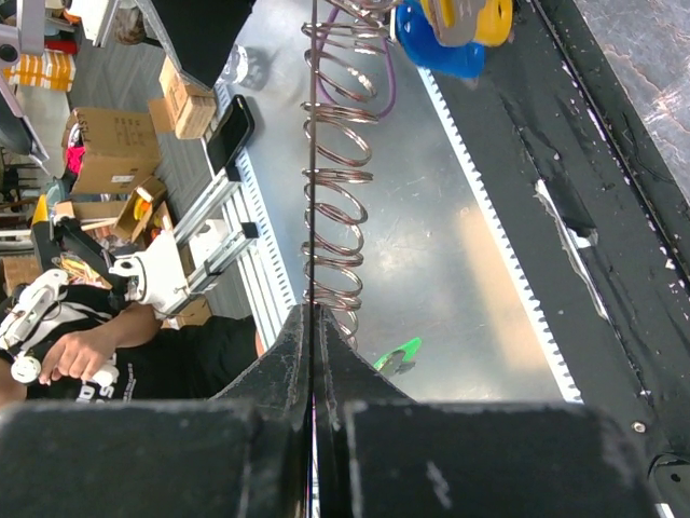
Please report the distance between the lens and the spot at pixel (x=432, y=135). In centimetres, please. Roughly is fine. roughly 52 cm
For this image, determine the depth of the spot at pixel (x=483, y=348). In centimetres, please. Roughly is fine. roughly 50 cm
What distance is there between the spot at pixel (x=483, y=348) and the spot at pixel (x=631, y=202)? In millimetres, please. roughly 197 mm
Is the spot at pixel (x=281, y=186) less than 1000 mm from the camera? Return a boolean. true
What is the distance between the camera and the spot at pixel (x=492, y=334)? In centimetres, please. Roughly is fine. roughly 49 cm
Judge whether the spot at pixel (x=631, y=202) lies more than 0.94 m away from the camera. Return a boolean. false
